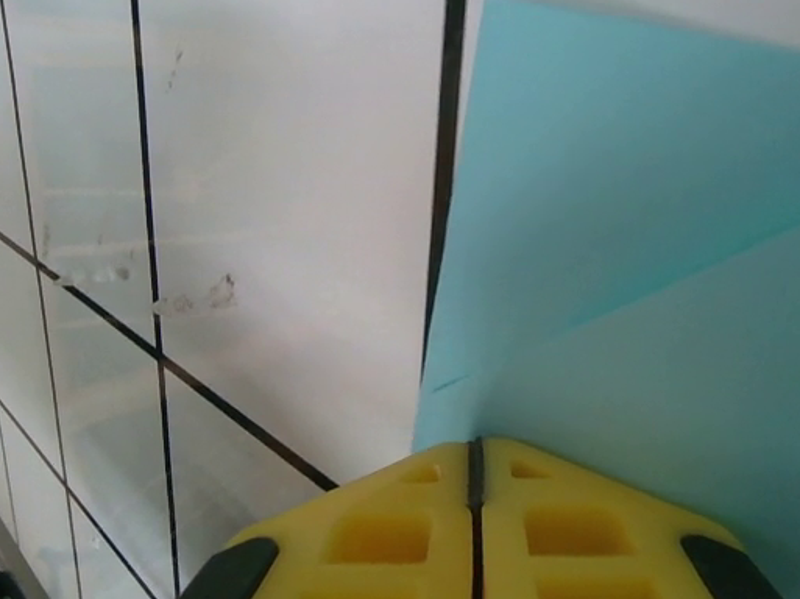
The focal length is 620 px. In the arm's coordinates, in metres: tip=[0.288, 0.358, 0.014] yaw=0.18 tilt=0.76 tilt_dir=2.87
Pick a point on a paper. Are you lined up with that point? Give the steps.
Paper: at (715, 255)
Going straight down, the gripper lands at: (489, 466)
Gap right in the picture ≈ 0.033 m
Gap up in the picture ≈ 0.037 m
Picture right, in the arm's axes = (cos(yaw), sin(yaw)) = (cos(0.18), sin(0.18)) = (0.984, 0.179)
Picture up, in the arm's axes = (-sin(yaw), cos(yaw)) = (-0.179, 0.984)
Move = gap right × picture right + gap up × picture up = 0.033 × (0.984, 0.179) + 0.037 × (-0.179, 0.984) = (0.026, 0.042) m
New position = tip + move = (0.288, 0.358) + (0.026, 0.042) = (0.314, 0.400) m
Length of the move = √(0.026² + 0.042²) = 0.049 m
Lined up (within 0.02 m)? 0.049 ≥ 0.02, so no
